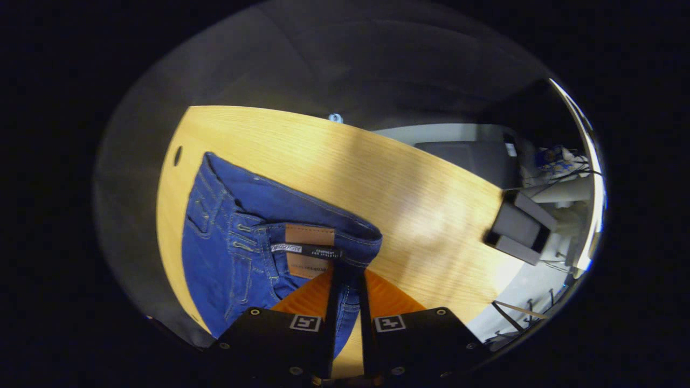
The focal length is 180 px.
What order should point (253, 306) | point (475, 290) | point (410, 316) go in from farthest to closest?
point (253, 306) → point (475, 290) → point (410, 316)

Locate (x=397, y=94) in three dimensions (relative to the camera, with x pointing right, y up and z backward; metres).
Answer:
(0.233, 0.537, -0.628)

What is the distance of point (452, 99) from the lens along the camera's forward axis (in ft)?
1.867

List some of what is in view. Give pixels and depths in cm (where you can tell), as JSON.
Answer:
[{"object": "waistband", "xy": [353, 244], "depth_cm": 13.1}, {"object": "blue jeans", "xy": [226, 253]}]

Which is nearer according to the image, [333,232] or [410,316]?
[410,316]

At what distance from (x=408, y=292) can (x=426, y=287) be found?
0.018 metres

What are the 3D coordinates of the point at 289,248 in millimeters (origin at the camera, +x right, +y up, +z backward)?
(-48, -48, -136)

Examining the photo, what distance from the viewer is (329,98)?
0.644 meters

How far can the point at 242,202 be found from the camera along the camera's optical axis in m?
0.170

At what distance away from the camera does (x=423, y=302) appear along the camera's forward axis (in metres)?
0.127

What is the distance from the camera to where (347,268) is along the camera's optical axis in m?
0.133

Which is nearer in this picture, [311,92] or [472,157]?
[472,157]

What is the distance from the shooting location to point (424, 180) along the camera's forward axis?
13.7cm

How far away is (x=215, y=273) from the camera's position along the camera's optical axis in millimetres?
185

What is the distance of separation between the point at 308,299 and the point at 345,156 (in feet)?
0.444

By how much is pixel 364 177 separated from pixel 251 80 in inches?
22.14

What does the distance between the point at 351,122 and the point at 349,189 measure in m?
0.867

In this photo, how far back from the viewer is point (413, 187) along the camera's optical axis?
0.457 feet
